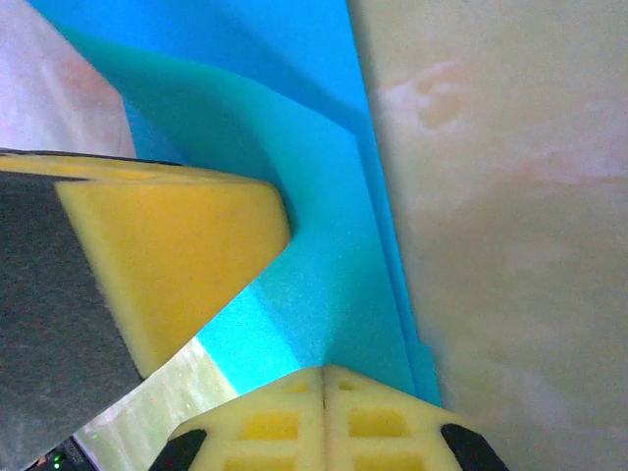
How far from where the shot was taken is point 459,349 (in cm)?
6.9

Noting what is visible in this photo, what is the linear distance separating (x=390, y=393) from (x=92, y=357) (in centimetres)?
5.4

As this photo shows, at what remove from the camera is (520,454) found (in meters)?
0.07

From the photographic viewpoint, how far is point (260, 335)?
10.9 cm

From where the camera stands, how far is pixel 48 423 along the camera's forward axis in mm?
66

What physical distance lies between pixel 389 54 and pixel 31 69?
0.652 feet

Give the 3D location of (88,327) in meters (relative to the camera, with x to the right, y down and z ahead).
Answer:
(-0.038, 0.015, 0.062)

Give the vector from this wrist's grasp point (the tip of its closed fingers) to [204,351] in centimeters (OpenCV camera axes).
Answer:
(-4.2, 0.5, 4.3)

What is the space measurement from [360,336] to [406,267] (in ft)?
0.07

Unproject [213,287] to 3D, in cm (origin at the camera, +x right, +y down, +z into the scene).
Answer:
(-1.9, 1.0, 7.2)

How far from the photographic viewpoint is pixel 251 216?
0.252 ft

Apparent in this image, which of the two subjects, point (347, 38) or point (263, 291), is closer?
point (347, 38)

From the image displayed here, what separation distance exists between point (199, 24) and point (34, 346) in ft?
0.25

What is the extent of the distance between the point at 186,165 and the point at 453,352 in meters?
0.08

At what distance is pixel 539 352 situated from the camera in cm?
6.0

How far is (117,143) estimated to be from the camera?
142 millimetres

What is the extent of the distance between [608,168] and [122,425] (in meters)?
0.27

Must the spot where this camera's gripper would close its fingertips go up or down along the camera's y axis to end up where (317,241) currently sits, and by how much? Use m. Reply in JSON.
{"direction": "up", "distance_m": 0.035}

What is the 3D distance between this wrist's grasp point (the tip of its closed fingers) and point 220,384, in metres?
0.06

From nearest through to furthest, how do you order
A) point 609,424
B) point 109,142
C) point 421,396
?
point 609,424
point 421,396
point 109,142

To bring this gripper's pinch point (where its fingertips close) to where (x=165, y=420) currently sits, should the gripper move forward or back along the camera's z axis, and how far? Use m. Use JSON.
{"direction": "forward", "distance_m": 0.087}

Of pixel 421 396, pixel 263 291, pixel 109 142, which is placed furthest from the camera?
pixel 109 142

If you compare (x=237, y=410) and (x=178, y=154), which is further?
(x=178, y=154)

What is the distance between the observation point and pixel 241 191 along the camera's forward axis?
2.96 inches

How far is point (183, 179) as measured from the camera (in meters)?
0.07

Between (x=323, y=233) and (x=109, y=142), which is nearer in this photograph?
(x=323, y=233)

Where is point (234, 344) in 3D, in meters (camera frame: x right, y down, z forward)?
(-0.026, 0.034, 0.120)
